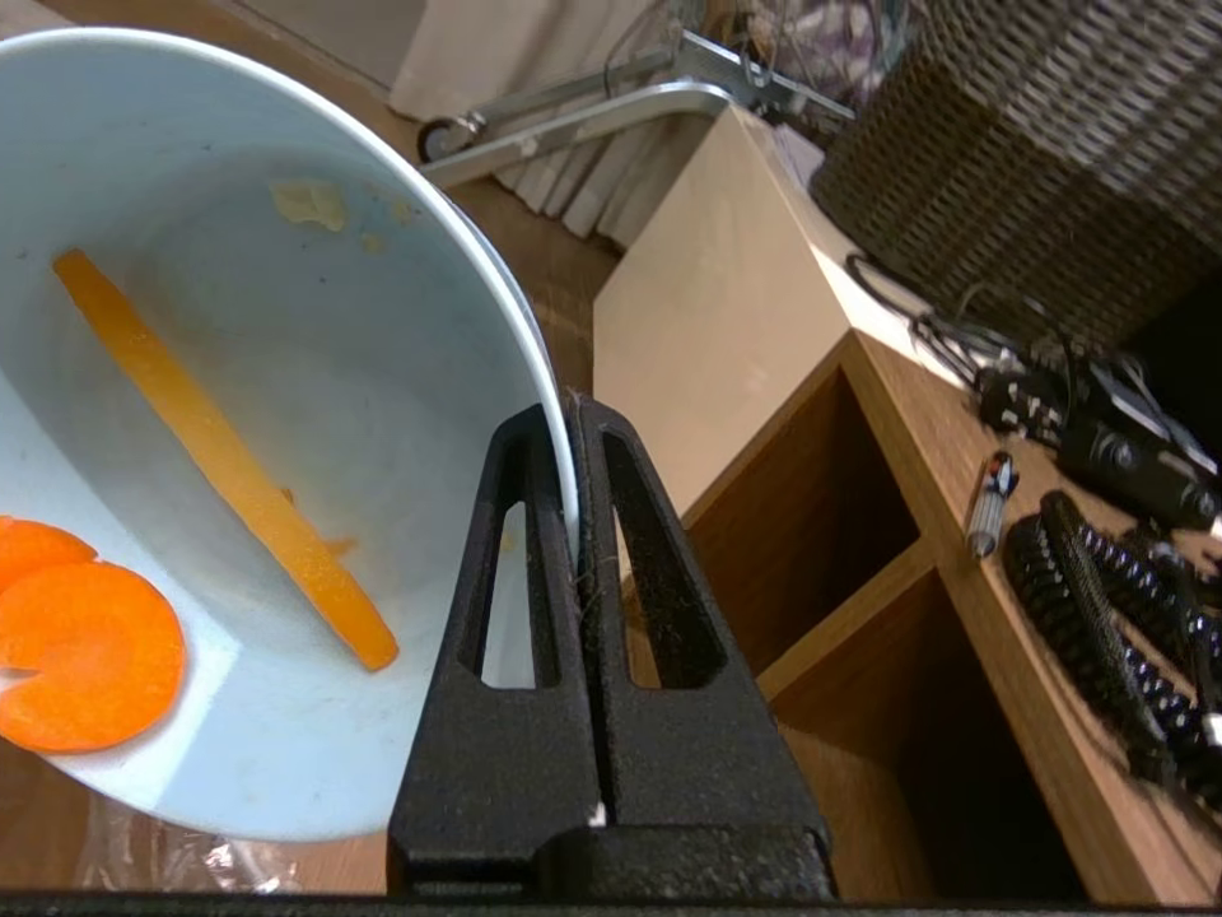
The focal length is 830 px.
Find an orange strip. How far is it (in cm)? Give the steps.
Position in the image: (224, 465)
Opposite edges: (61, 255), (388, 663)
Apparent size = sqrt((388 - 61)^2 + (663 - 255)^2) = 523 px
Physical size ≈ 9.6 cm
Depth = focal length * physical size / apparent size = 830 * 9.6 / 523 = 15.2 cm
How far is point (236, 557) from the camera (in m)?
0.17
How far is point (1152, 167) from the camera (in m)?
0.52
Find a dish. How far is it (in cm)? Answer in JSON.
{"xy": [162, 293], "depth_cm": 15.4}
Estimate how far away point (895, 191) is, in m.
0.63
